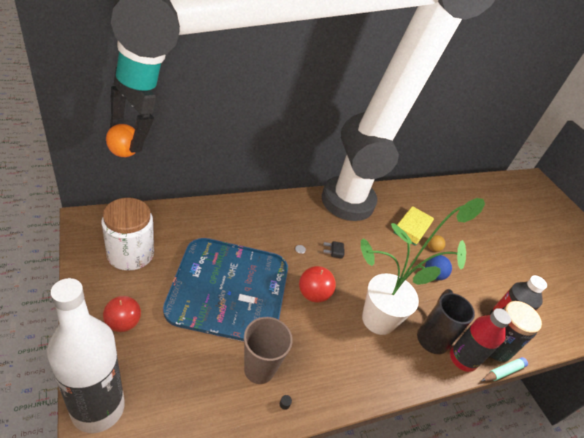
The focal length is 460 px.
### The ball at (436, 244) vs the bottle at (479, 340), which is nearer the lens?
bottle

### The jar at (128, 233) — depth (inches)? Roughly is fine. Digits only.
32

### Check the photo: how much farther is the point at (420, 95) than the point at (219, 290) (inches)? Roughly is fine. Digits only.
12

